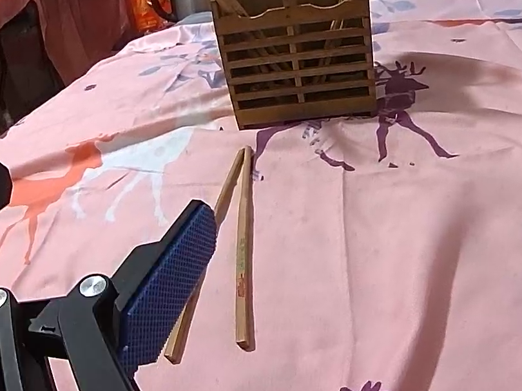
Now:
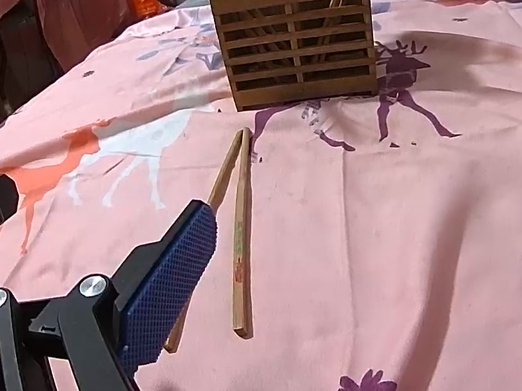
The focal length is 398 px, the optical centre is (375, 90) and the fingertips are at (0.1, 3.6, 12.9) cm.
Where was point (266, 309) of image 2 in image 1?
[268, 323]
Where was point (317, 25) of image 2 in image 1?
[318, 47]
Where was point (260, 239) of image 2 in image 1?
[262, 256]
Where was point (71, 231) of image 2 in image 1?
[74, 243]
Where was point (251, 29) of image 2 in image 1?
[254, 50]
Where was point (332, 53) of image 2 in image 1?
[332, 74]
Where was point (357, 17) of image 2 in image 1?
[358, 39]
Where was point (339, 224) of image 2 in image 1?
[339, 242]
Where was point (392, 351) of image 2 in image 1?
[390, 364]
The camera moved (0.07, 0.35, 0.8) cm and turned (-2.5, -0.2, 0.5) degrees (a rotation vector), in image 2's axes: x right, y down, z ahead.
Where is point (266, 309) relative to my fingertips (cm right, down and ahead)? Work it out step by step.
Same point in image 1: (268, 323)
Lens distortion: too large to triangulate
Depth by eye: about 17.9 cm
Right of the camera: about -5.7 cm
Down from the camera: about 11.4 cm
From the fingertips = (right, down, depth) - fingertips = (-5.7, 11.4, 17.9) - (0.1, 3.6, 12.9) = (-5.8, 7.8, 5.0) cm
Is that point where the fingertips would close? no
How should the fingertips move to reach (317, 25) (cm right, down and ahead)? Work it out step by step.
Same point in image 1: (318, 47)
Lens distortion: small
With the camera's turn undone = (318, 47) rotated by (2.5, 0.2, -0.5) degrees = (319, 30)
Parallax in y = 30 - 25 = 5 px, too small to triangulate
Depth by eye: about 35.8 cm
Right of the camera: about -5.3 cm
Down from the camera: about -6.0 cm
From the fingertips = (right, down, depth) - fingertips = (-5.3, -6.0, 35.8) - (0.1, 3.6, 12.9) = (-5.4, -9.6, 22.9) cm
Is that point where the fingertips would close? no
